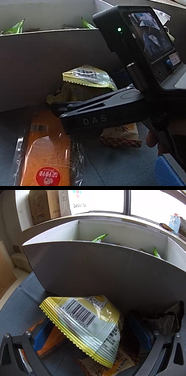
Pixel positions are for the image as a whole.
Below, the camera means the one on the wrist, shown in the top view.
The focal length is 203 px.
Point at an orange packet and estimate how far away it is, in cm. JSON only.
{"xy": [48, 159], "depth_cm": 22.7}
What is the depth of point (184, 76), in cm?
16.4
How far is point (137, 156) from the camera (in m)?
0.260
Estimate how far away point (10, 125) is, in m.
0.274
